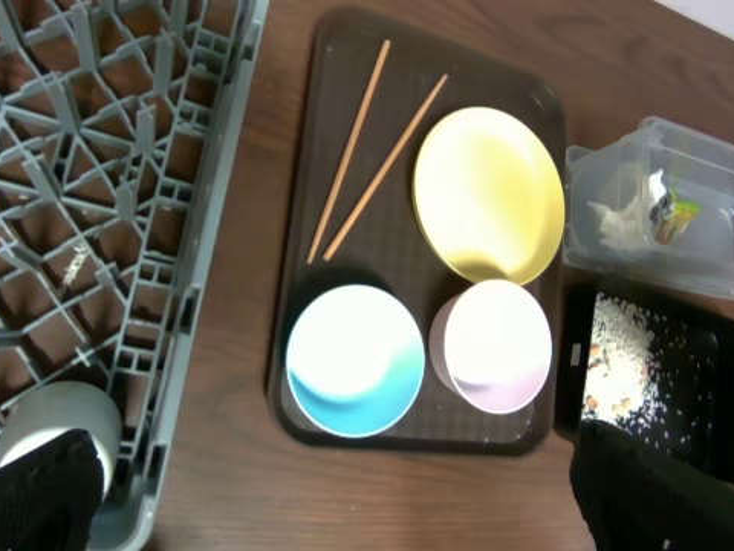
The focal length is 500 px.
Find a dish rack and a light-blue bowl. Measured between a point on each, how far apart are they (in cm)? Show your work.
Dish rack: at (40, 115), depth ≈ 36.6 cm
Light-blue bowl: at (357, 354), depth ≈ 44.5 cm
Offset in the image plane ≈ 30.5 cm
Depth offset = 44.5 - 36.6 = 7.9 cm
Distance = sqrt(offset in the image plane^2 + depth offset^2) = sqrt(30.5^2 + 7.9^2) = 31.5 cm
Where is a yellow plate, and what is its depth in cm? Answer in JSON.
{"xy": [488, 201], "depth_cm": 52.0}
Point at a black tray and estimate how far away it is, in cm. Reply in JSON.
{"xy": [383, 259], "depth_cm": 47.0}
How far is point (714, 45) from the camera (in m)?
0.696
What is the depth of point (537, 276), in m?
0.511
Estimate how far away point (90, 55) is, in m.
0.365
